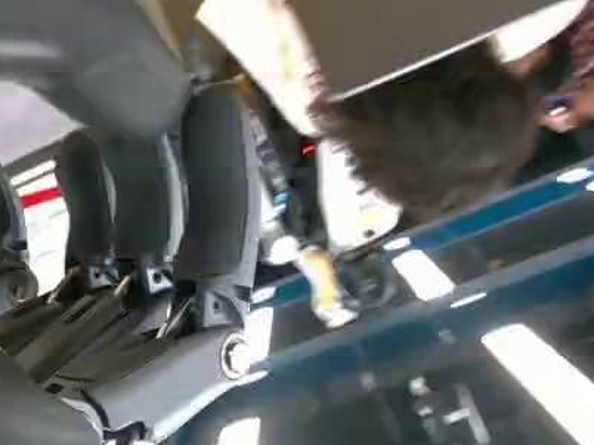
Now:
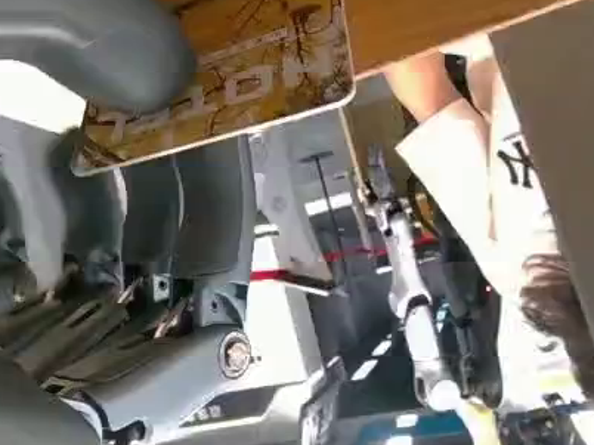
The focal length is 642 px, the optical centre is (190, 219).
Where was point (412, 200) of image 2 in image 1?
[234, 81]
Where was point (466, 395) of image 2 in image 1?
[303, 246]
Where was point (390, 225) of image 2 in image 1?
hidden
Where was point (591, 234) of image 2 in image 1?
out of view
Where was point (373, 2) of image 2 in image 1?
out of view
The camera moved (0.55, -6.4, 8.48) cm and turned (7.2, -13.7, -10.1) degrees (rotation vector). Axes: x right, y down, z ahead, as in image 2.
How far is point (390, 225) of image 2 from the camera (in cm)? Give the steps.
In image 1: hidden, so can't triangulate
Depth ≈ 198.7 cm
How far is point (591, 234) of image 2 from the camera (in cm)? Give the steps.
In image 1: out of view, so can't triangulate
Depth ≈ 24.5 cm
